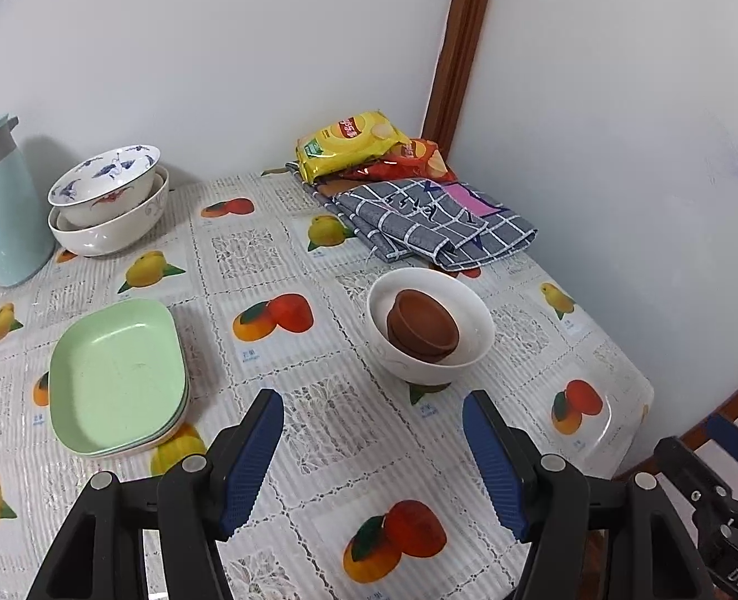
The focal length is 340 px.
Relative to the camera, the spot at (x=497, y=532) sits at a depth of 8.5 inches.
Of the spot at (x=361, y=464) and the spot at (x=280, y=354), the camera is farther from the spot at (x=280, y=354).
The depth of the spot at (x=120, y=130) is 15.3 inches.
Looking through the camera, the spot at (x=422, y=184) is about 20.0 inches away.
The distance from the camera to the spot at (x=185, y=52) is 14.5 inches.
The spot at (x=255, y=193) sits 20.3 inches from the camera.
